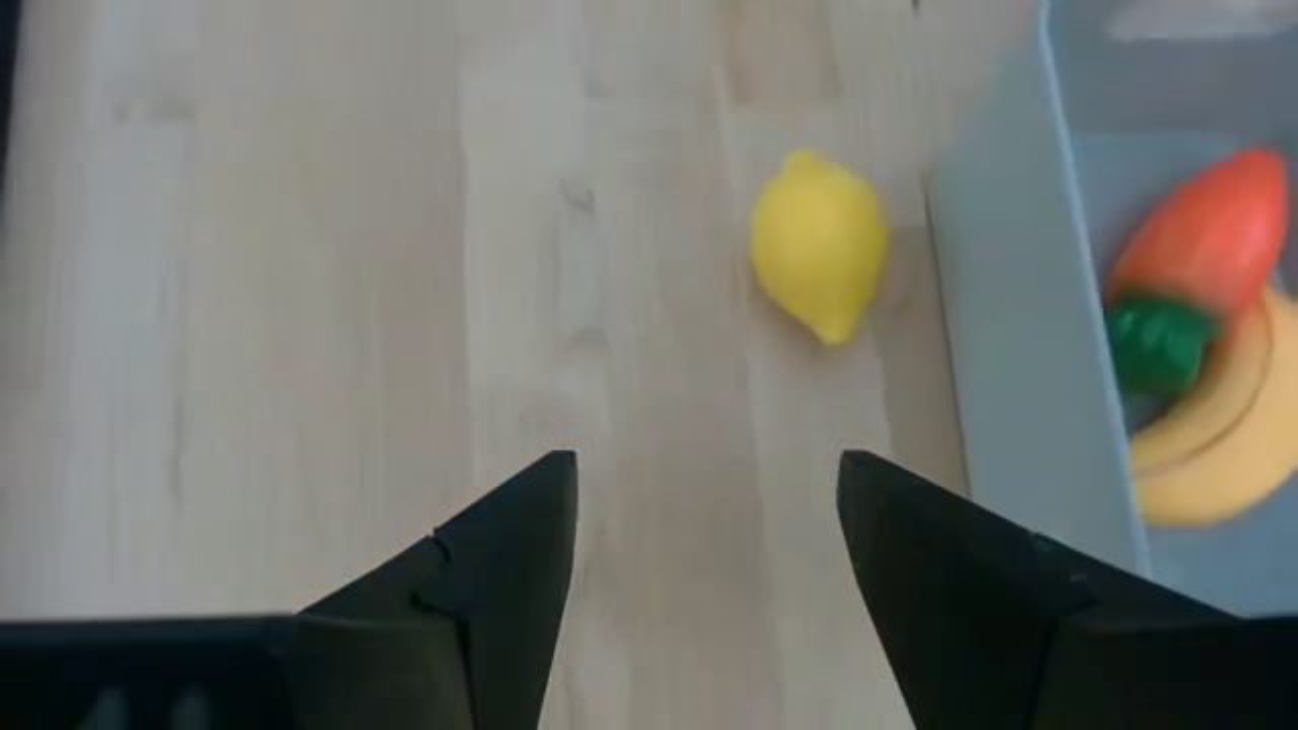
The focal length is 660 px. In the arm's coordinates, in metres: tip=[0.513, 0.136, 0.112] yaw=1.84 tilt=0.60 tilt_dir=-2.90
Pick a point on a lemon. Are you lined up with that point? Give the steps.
Lemon: at (820, 248)
Where the gripper would land if lowered straight down: (680, 513)
Offset right in the picture ≈ 0.040 m
Offset up in the picture ≈ 0.075 m
Picture right, in the arm's axes = (cos(yaw), sin(yaw)) = (cos(1.84), sin(1.84)) = (-0.266, 0.964)
Picture up, in the arm's axes = (-sin(yaw), cos(yaw)) = (-0.964, -0.266)
Move = offset right × picture right + offset up × picture up = 0.040 × (-0.266, 0.964) + 0.075 × (-0.964, -0.266) = (-0.083, 0.019) m
New position = tip + move = (0.513, 0.136) + (-0.083, 0.019) = (0.430, 0.155) m
Distance to move = √((-0.083)² + 0.019²) = 0.085 m
Lined up (within 0.02 m)? 0.085 ≥ 0.02, so no
